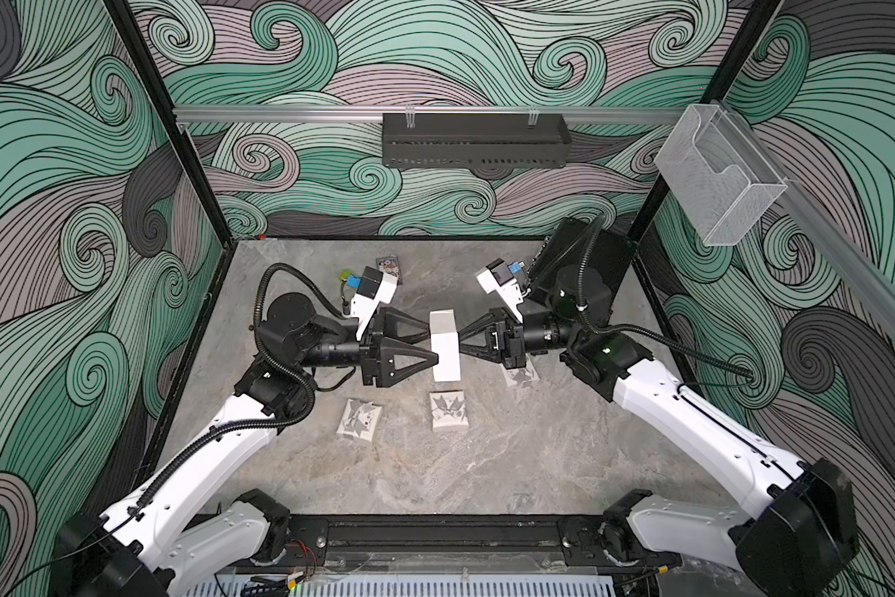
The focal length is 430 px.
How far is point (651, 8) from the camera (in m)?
0.832
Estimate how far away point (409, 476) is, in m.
0.821
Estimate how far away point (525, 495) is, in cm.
80.4
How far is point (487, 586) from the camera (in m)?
0.712
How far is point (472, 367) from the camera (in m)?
0.977
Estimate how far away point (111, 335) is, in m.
0.813
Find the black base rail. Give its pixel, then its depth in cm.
(331, 543), 75.9 cm
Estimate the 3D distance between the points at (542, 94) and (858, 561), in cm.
97.1
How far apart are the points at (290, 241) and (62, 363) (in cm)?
62.5
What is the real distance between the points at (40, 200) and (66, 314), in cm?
18.7
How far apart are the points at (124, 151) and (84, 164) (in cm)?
12.3
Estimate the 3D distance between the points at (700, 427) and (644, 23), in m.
0.777
